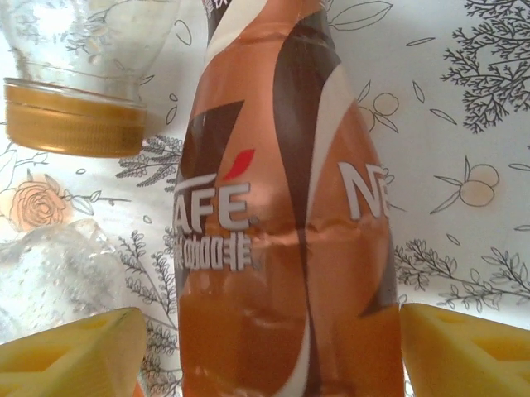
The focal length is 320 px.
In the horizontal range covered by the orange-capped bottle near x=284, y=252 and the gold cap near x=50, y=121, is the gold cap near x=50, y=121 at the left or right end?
left

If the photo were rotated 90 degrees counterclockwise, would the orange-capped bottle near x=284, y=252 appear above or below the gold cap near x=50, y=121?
above

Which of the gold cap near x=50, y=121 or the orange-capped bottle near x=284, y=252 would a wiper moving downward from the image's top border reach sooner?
the gold cap

